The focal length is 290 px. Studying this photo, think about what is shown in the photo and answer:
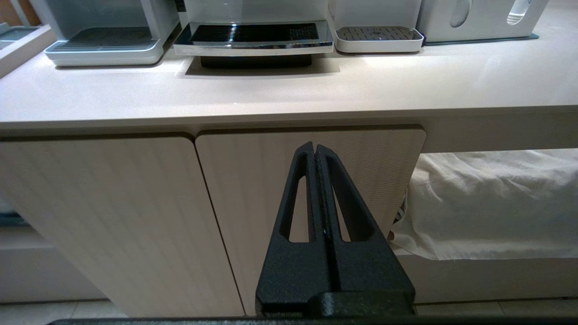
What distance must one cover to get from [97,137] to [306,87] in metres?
0.371

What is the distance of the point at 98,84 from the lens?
0.554 meters

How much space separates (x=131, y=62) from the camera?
60.2 centimetres

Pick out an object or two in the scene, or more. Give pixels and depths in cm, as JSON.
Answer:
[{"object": "cabinet door", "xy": [271, 180], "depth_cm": 57.4}]

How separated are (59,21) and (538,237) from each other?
1329 mm

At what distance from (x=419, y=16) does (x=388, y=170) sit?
0.381 m

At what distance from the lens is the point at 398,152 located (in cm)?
53.7

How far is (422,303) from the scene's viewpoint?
1.106 meters

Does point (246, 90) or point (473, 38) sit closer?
point (246, 90)

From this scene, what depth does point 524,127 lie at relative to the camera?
51.8 cm

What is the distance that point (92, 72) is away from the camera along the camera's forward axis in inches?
23.31

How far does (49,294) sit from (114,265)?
1.950 ft

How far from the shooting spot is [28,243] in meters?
0.884

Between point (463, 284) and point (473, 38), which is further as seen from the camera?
point (463, 284)

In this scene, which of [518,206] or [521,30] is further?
[518,206]

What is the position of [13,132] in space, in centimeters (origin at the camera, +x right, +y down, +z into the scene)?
(-46.0, -5.7, 49.0)

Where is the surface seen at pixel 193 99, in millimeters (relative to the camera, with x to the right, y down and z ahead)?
(-166, -115, 509)

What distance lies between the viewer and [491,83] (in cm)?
54.5
